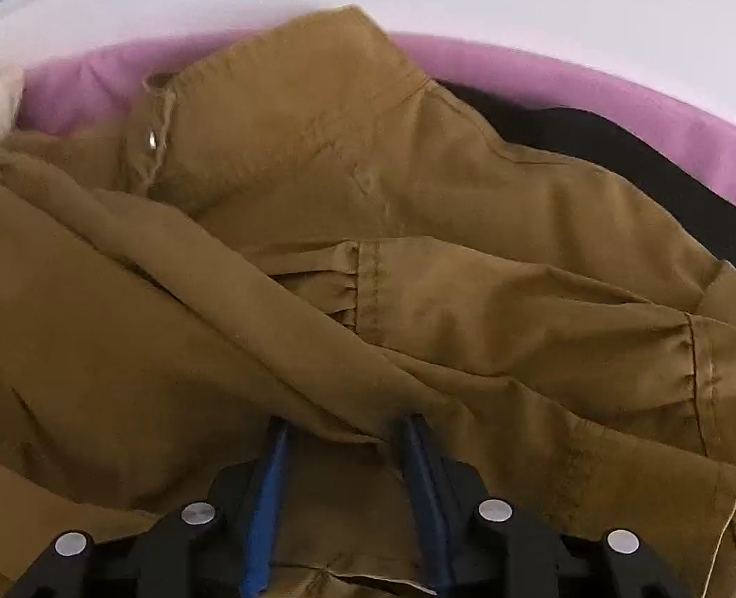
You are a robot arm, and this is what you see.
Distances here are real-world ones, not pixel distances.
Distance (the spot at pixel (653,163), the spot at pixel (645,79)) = 6.3 centimeters.
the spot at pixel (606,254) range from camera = 14.2 centimeters.
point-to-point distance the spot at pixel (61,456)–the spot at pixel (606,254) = 20.2 centimeters.
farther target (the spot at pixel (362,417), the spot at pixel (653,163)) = The spot at pixel (653,163).
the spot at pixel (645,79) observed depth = 20.6 centimeters.
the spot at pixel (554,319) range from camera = 12.4 centimeters.
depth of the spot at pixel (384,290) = 13.2 centimeters.
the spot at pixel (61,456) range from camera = 11.2 centimeters.
